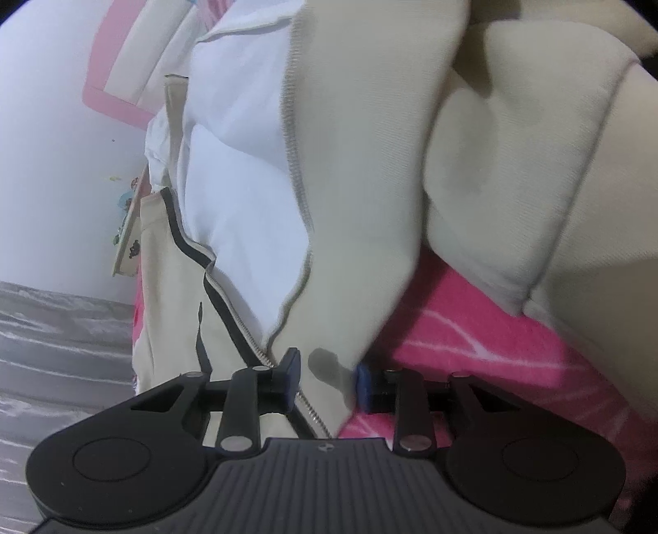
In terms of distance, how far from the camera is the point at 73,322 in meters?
1.144

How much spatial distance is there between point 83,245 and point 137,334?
1.117m

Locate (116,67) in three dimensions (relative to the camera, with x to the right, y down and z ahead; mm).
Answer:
(-867, -877, 794)

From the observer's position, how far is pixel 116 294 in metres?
1.411

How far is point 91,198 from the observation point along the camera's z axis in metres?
1.266

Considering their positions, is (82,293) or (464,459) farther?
(82,293)

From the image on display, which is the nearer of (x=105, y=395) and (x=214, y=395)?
(x=214, y=395)

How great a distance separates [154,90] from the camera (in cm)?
93.1

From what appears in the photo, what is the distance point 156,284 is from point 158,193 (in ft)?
0.527

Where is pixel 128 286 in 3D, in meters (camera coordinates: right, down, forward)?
(-1.117, 0.020, 1.464)

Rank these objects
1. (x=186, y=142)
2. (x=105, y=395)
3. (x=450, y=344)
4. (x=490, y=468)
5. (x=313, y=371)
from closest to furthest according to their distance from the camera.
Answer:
(x=490, y=468)
(x=450, y=344)
(x=313, y=371)
(x=186, y=142)
(x=105, y=395)

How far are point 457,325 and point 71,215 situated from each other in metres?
1.828

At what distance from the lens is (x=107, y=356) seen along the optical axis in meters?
1.188

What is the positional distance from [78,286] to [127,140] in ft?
2.642

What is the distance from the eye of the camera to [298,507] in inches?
1.60

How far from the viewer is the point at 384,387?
9.1 centimetres

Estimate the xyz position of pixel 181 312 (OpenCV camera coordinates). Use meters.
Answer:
(-0.184, 0.037, 0.353)

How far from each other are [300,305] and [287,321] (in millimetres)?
15

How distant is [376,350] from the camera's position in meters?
0.135

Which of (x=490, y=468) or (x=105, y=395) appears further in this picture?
(x=105, y=395)

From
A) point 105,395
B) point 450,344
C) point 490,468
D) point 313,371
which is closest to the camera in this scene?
point 490,468

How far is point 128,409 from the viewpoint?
60mm

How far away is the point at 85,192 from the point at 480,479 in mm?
1860
